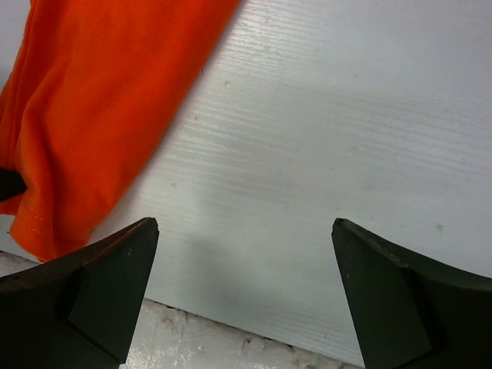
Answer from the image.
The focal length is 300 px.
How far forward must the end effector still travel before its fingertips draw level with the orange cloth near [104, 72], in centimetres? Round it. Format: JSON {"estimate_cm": 8}
